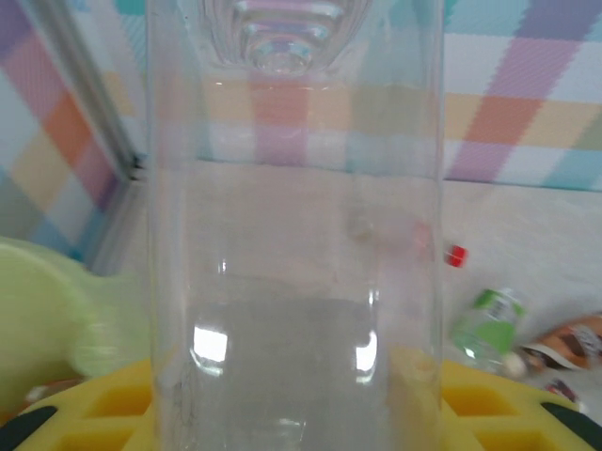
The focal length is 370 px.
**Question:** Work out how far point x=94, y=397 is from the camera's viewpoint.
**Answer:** Close to 6.5 centimetres.

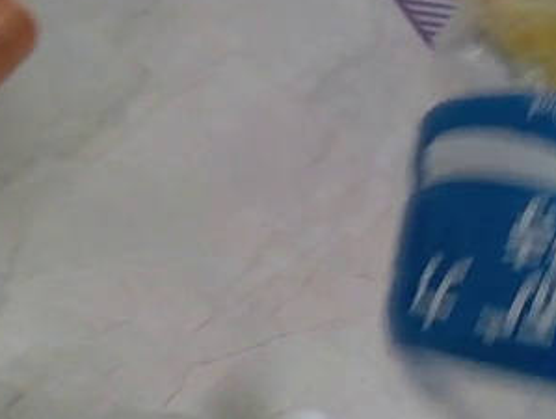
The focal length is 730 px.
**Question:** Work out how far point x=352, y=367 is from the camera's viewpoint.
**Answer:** Close to 40.3 centimetres.

